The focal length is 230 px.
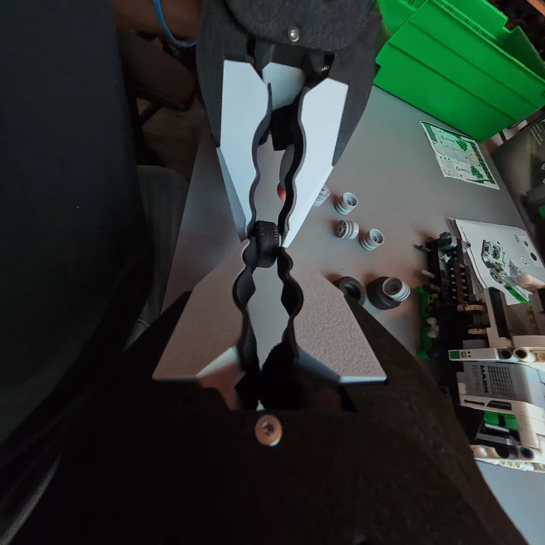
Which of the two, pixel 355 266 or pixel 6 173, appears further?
pixel 355 266

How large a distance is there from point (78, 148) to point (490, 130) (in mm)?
612

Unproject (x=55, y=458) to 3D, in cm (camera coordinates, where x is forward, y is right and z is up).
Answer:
(19.8, -18.8, -16.1)

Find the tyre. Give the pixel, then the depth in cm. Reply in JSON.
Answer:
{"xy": [266, 243], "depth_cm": 14.1}

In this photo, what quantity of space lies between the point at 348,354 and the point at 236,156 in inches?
4.64

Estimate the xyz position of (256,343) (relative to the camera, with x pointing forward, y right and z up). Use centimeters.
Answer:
(16.4, -1.1, -5.0)

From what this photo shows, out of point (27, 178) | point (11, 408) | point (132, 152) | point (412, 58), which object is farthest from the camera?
point (412, 58)

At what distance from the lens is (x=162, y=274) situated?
0.29 m

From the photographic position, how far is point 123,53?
26.7 cm

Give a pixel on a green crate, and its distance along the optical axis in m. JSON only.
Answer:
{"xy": [471, 65], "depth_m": 0.327}

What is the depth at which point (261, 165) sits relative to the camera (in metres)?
0.23

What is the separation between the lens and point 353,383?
0.206ft

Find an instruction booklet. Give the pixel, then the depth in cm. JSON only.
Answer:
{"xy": [501, 259], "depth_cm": 31.0}

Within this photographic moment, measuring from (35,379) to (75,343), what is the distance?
0.03m

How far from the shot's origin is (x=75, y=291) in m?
0.15

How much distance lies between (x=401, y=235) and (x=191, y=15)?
0.916 ft

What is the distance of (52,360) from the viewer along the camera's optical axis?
0.15m

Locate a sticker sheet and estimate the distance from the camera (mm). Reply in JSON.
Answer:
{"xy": [457, 153], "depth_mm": 387}

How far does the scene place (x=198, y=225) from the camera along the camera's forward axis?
180mm

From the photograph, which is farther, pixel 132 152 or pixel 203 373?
pixel 132 152

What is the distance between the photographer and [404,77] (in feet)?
1.16
